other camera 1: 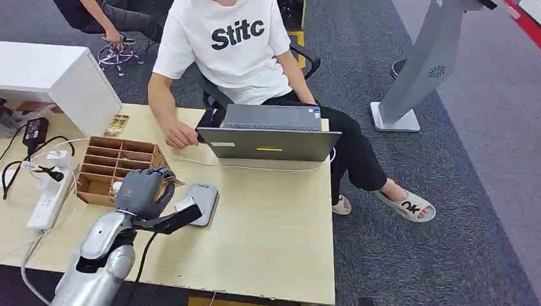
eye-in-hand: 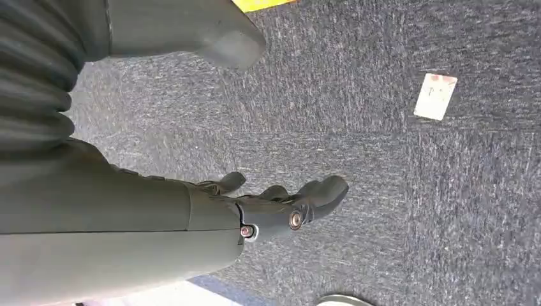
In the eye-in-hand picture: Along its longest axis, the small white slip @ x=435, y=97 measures eighty-nine millimetres.
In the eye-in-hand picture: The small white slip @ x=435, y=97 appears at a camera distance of five hundred sixty-six millimetres.
